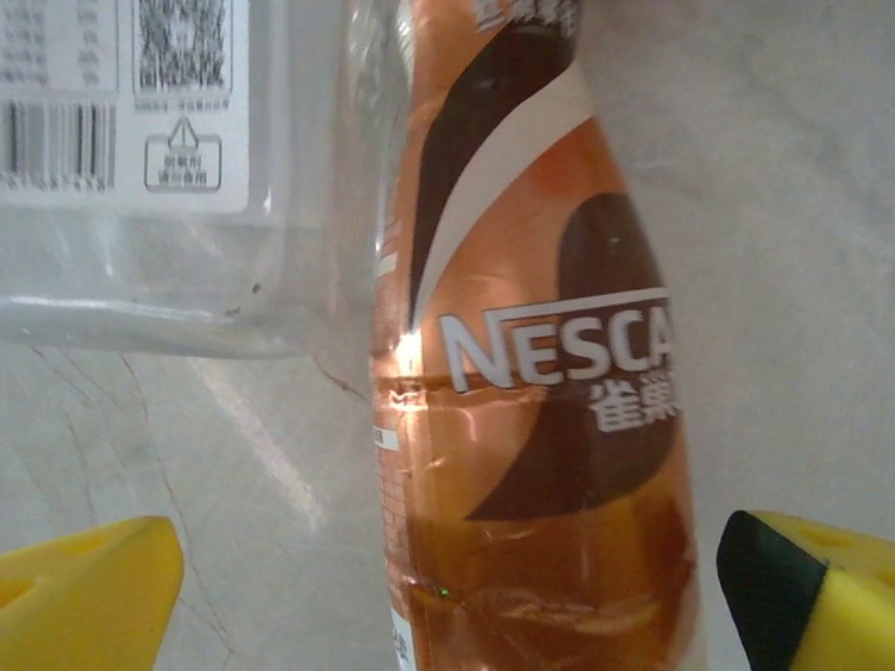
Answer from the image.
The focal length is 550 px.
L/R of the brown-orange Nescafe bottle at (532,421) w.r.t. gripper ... Right.
